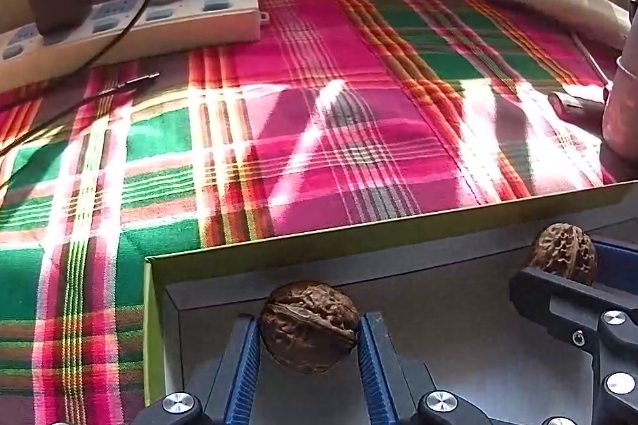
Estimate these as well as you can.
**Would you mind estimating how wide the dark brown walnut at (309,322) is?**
29 millimeters

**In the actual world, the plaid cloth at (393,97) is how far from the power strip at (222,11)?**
130 millimeters

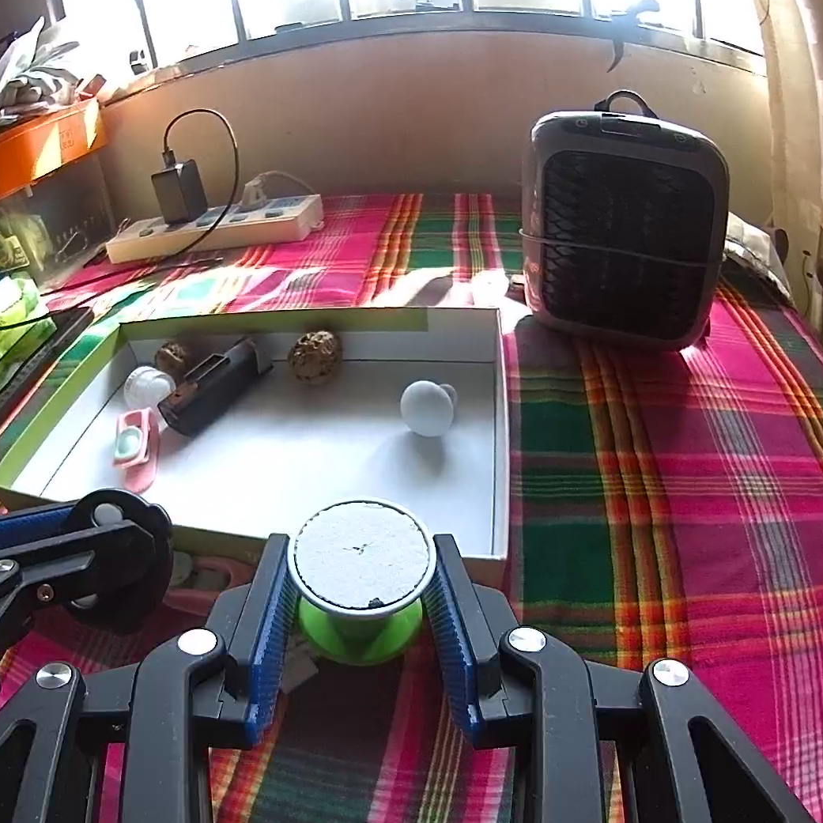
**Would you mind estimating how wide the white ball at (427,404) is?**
24 millimeters

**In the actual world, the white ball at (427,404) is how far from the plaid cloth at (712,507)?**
141 millimeters

